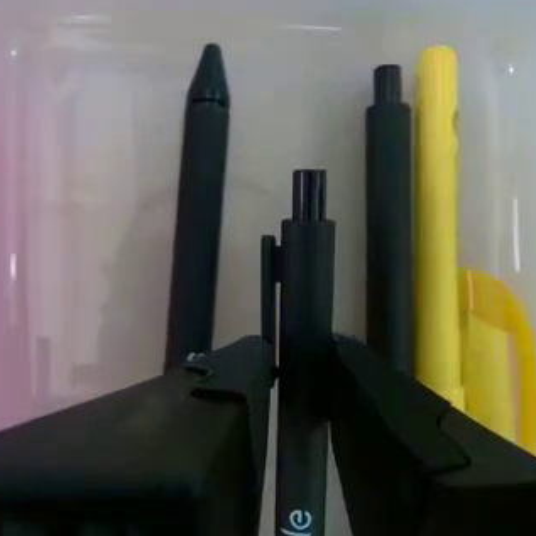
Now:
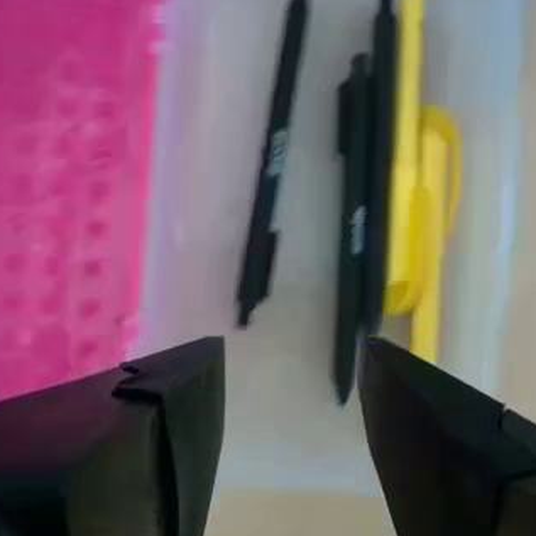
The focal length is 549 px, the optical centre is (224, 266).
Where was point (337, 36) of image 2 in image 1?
[301, 145]
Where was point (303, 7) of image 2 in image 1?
[237, 97]
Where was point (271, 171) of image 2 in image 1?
hidden
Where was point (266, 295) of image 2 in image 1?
out of view
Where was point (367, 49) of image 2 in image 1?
[353, 172]
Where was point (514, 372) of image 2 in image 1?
out of view
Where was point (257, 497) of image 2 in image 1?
out of view
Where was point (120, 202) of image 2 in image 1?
out of view
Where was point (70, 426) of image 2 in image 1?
on the gripper
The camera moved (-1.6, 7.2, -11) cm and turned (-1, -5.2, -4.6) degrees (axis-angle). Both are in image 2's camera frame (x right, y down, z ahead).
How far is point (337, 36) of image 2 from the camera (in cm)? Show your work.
Match in image 1: (301, 145)
Lens distortion: small
Corrected for the turn = (301, 145) rotated by (1, 5.2, 4.6) degrees = (363, 141)
Shift in y = 141 − 36 = 105 px
Pixels from centre = 141 − 266 = -125 px
Depth = (focal length × move down − pixels from centre × move ahead) / shift = (549 × 7.2 − (-125) × (-11)) / 105 = (3952.8 − 1375) / 105 = 2577.8 / 105 = 24.6 cm
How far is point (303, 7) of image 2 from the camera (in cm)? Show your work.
Match in image 1: (237, 97)
Lens distortion: small
Corrected for the turn = (237, 97) rotated by (1, 5.2, 4.6) degrees = (301, 89)
Shift in y = 89 − 7 = 82 px
Pixels from centre = 89 − 266 = -177 px
Depth = (focal length × move down − pixels from centre × move ahead) / shift = (549 × 7.2 − (-177) × (-11)) / 82 = (3952.8 − 1947) / 82 = 2005.8 / 82 = 24.5 cm
